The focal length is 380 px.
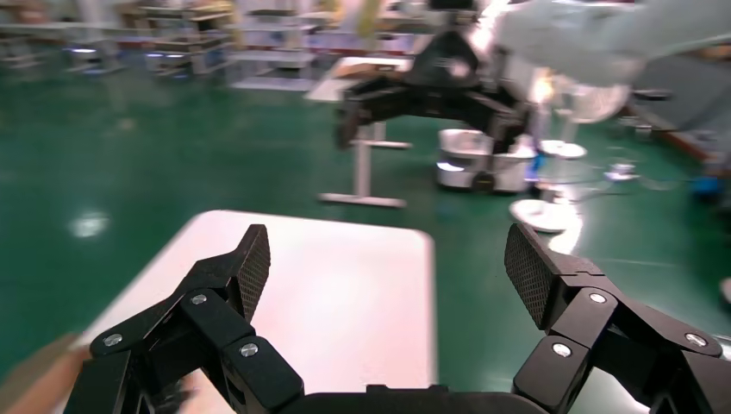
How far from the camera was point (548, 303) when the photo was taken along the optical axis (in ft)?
0.410

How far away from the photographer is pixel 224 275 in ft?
0.390
